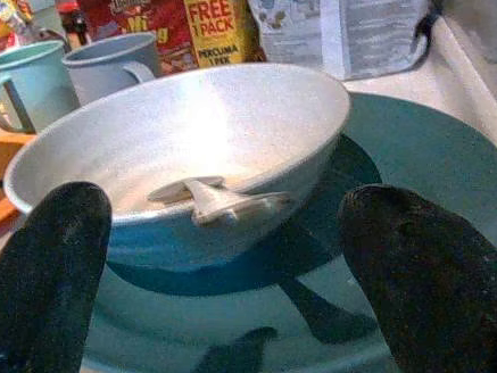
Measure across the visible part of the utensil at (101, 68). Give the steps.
Actual size ≈ 7.1 cm
Edges: (72, 80), (156, 48)
Apparent size = sqrt((156 - 72)^2 + (80 - 48)^2) = 90 px
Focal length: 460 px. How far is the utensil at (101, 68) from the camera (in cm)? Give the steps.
Distance = focal length * actual size / apparent size = 460 * 7.1 / 90 = 36.3 cm
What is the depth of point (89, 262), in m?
0.085
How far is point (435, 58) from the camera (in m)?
0.364
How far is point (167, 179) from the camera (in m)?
0.262
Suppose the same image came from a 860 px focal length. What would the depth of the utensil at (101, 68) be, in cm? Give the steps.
Distance = focal length * actual size / apparent size = 860 * 7.1 / 90 = 67.8 cm
